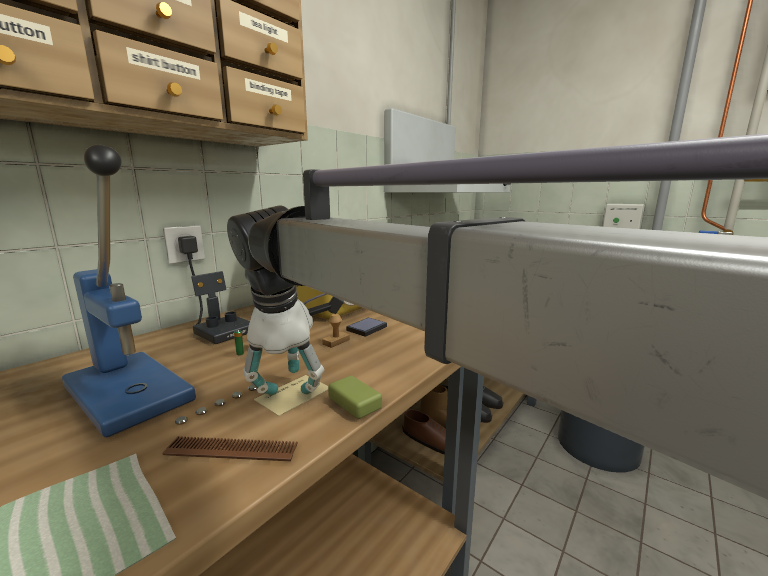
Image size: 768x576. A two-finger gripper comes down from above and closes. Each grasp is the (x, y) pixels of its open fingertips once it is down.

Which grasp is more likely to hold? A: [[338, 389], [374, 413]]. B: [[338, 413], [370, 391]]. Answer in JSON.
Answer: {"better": "B", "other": "blocked"}

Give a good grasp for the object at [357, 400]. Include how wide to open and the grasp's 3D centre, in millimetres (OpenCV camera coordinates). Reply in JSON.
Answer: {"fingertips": [[341, 416], [384, 399]], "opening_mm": 75, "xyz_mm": [-29, 175, 530]}

